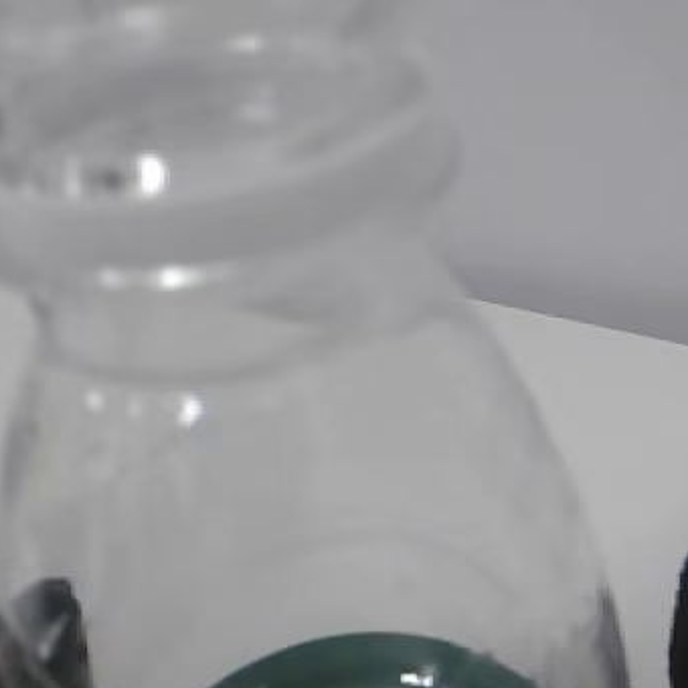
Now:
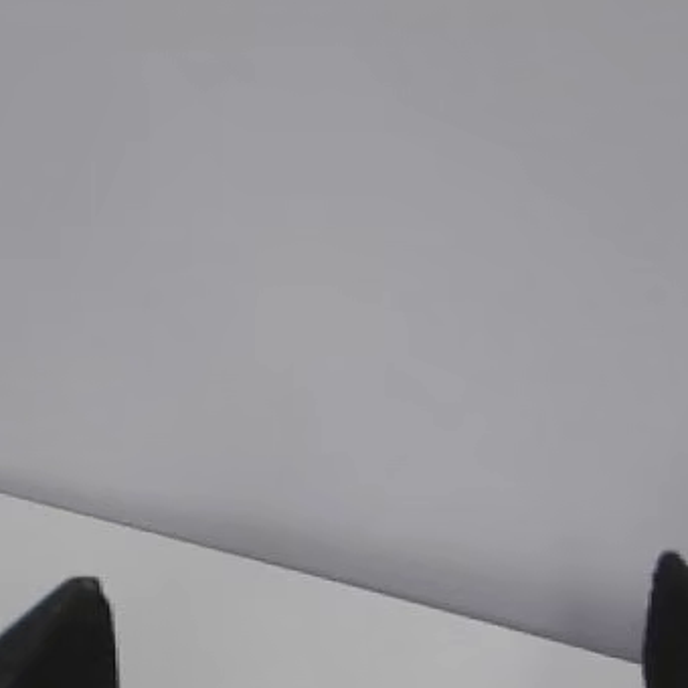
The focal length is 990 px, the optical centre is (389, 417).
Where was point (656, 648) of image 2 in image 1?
on the gripper
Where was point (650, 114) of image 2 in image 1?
out of view
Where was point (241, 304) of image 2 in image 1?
out of view
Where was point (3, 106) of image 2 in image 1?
out of view
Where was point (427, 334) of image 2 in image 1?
out of view
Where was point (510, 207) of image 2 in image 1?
out of view
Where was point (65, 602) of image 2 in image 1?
on the gripper
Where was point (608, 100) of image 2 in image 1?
out of view
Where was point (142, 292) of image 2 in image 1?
out of view
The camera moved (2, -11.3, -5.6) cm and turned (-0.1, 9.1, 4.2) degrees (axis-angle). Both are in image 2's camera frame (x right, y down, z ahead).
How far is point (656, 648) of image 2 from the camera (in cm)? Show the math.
Match in image 1: it moves with the camera, so can't triangulate
Depth by eye ≈ 11.5 cm
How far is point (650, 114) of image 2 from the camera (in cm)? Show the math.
Match in image 1: out of view, so can't triangulate
Depth by eye ≈ 27.8 cm
